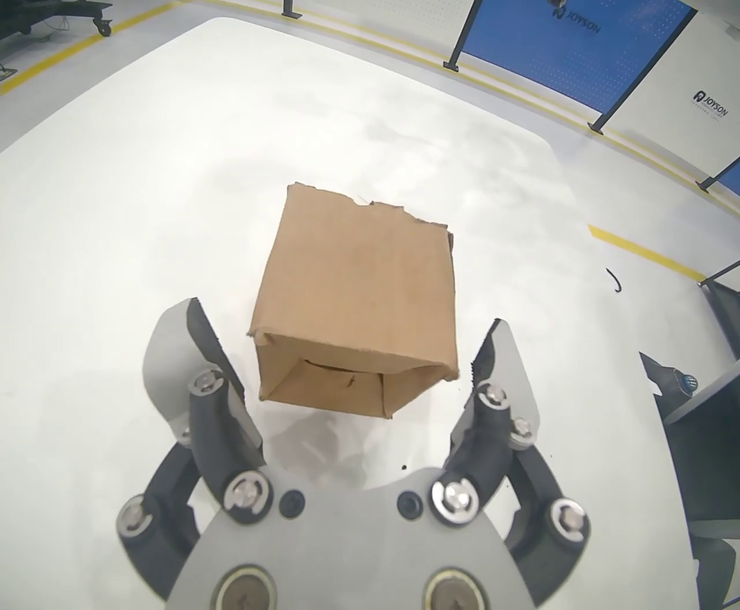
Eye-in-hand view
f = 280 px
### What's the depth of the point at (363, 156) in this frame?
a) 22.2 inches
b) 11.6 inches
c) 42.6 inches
b)

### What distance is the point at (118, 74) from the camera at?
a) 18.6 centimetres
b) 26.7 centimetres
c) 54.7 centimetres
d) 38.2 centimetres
b)

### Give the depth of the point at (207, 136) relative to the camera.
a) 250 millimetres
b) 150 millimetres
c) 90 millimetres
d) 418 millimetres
a)

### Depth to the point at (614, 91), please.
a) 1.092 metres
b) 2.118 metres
b)

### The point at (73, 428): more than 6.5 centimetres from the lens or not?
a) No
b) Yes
b)

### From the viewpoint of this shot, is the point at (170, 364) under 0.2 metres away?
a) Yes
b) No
a)

